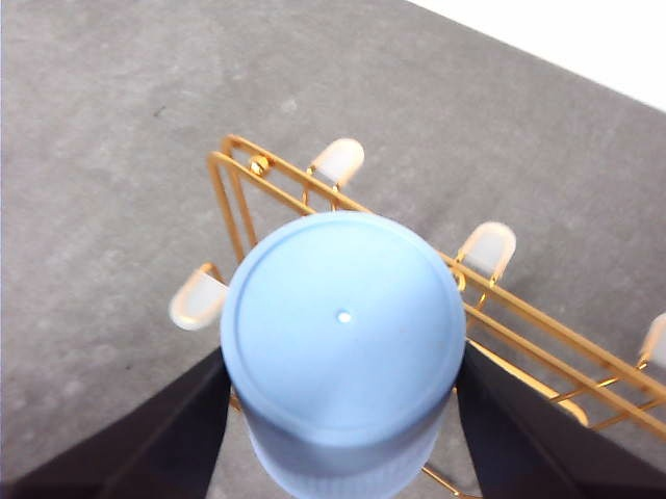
<question>For this image, determine the depth of point (176, 428). Measure in millimetres. A rough figure will do. Don't use digits.</question>
<answer>Eighty-nine millimetres</answer>
<question>Give the depth of the held cup near (343, 323) relative to the camera. Measure in millimetres. A rough figure will do. Don't use digits.</question>
<answer>One hundred six millimetres</answer>
<question>Judging by depth only, is point (396, 285) nearer to the viewer than point (208, 255)? Answer yes or no.</question>
<answer>Yes</answer>
<question>How far is point (57, 238) from me, looking through this camera in millimetres? A rough figure will do. Don't use digits.</question>
<answer>Three hundred seventy-three millimetres</answer>
<question>Which is more close to camera, point (279, 454) or point (560, 461)?</question>
<answer>Point (560, 461)</answer>
<question>What distance separates point (279, 454) from the held cup near (343, 323) in millimetres? A rough figure will do. Don't use digits.</question>
<answer>Thirty-six millimetres</answer>
<question>Point (523, 146) — depth in millimetres? A rough figure will do. Don't use digits.</question>
<answer>Four hundred twenty-two millimetres</answer>
<question>Can you estimate how far point (560, 461) is from point (57, 238) in millimetres? A rough figure will do. Don't use digits.</question>
<answer>Three hundred ninety-eight millimetres</answer>
